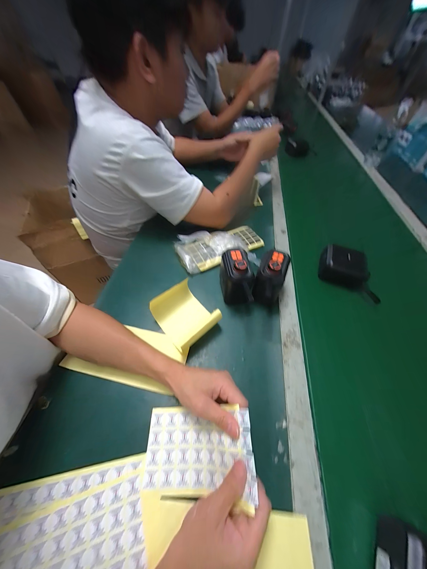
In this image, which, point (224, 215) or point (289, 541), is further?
point (224, 215)

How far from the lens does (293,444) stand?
28.0cm

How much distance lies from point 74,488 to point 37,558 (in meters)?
0.057

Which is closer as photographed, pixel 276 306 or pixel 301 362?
pixel 301 362

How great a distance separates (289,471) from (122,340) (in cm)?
30.4

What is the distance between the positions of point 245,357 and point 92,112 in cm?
61.7

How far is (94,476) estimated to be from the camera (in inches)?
9.95

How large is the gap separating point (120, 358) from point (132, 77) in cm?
63.9

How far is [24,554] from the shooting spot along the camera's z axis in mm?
213

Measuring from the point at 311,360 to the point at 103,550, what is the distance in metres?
0.507

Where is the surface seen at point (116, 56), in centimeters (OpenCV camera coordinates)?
(-21.7, -51.0, 42.6)

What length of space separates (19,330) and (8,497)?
21.0 cm

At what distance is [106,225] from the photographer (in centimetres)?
55.4

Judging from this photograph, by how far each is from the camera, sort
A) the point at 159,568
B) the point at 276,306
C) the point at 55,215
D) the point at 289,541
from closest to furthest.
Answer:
the point at 159,568 < the point at 289,541 < the point at 276,306 < the point at 55,215

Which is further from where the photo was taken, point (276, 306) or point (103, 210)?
point (103, 210)

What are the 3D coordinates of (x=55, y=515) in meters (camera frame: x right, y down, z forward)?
(-0.191, 0.280, 0.231)

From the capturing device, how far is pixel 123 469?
258 millimetres

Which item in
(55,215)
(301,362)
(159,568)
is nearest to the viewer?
(159,568)

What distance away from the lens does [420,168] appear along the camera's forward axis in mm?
816

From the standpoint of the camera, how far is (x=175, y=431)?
0.927 feet

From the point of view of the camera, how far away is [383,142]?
77.8cm

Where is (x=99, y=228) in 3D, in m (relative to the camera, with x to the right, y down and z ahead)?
(-0.335, -0.166, 0.562)

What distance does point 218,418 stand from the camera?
0.243 metres
